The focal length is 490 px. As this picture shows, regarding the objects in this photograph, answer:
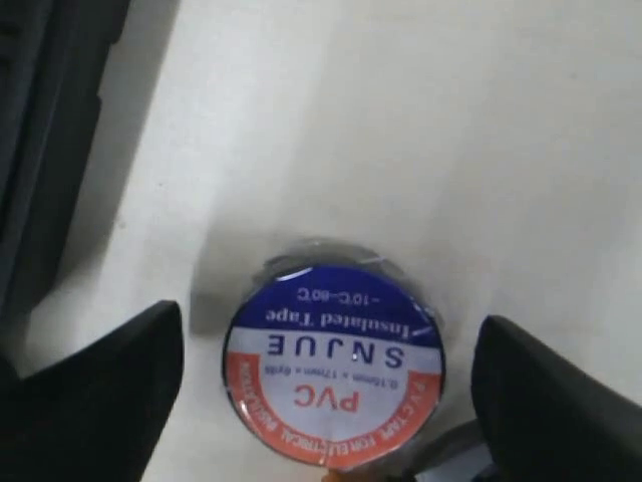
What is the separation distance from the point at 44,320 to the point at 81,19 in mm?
82

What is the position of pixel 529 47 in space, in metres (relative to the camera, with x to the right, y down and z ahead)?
(0.049, -0.041, 0.117)

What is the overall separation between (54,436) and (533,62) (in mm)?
120

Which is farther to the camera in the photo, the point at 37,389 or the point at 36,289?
the point at 36,289

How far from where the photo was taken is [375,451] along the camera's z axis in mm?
119

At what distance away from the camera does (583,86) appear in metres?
0.118

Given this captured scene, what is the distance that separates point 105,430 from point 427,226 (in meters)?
0.083

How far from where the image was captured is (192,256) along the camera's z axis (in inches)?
5.12

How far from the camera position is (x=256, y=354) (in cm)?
11.7

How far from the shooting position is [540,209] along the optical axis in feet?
0.405

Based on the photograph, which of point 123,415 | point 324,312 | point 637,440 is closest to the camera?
point 637,440

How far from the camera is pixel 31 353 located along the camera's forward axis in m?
0.138

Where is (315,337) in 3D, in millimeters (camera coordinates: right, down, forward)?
(-1, 27, 116)

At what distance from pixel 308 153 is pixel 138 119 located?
4.3 cm

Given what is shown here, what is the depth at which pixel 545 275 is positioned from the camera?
12.6cm

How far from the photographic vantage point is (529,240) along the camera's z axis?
125 millimetres

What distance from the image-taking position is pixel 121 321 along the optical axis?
13.4cm

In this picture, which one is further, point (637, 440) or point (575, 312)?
point (575, 312)

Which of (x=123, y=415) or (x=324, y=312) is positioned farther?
(x=324, y=312)

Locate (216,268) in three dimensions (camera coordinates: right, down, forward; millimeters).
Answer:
(-27, 13, 130)

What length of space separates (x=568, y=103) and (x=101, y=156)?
115 millimetres

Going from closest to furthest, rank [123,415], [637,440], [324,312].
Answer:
[637,440], [123,415], [324,312]

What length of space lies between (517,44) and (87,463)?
0.396ft
